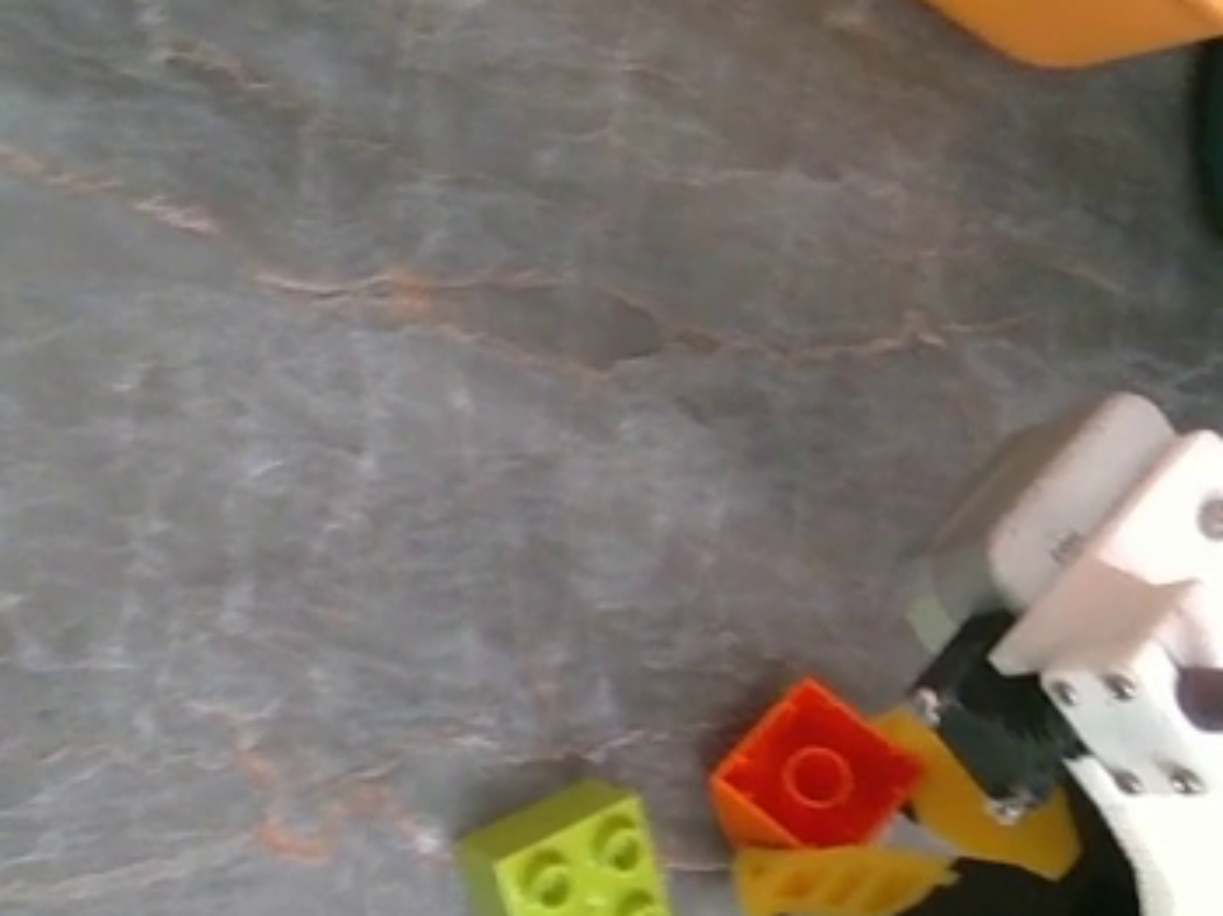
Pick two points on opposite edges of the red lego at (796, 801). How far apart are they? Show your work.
Real size: about 3.3 cm
Edges: (758, 845), (865, 725)
Size in the image = sqrt((865 - 758)^2 + (845 - 725)^2) = 161 px
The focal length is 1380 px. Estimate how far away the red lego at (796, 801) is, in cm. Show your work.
Distance = focal length * real size / size in the image = 1380 * 3.3 / 161 = 28.3 cm
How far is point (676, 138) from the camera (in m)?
0.275
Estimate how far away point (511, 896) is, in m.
0.252
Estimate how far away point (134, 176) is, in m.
0.227
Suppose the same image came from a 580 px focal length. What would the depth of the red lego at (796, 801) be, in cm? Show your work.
Distance = focal length * real size / size in the image = 580 * 3.3 / 161 = 11.9 cm
